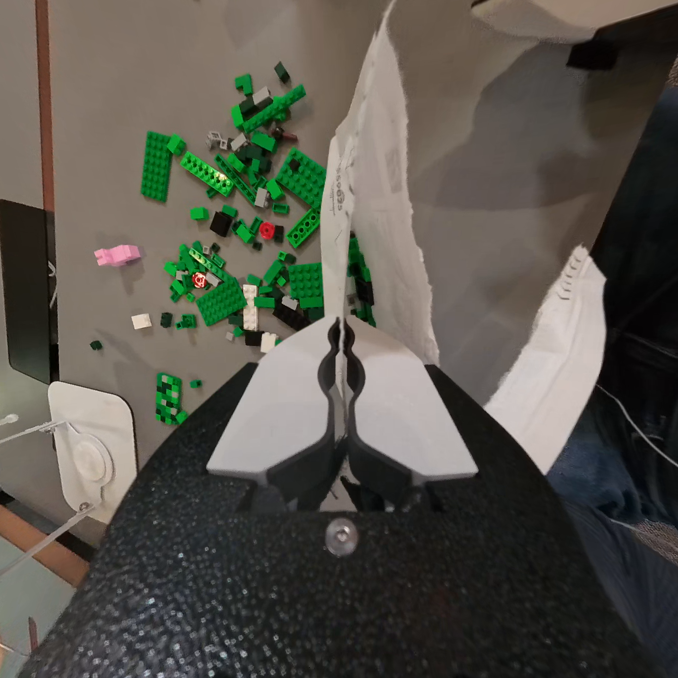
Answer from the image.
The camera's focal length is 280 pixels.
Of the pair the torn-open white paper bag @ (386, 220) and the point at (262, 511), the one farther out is the torn-open white paper bag @ (386, 220).
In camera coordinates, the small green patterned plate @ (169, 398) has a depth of fourteen inches.
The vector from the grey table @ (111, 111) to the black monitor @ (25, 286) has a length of eleven inches.
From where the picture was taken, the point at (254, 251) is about twelve inches away.
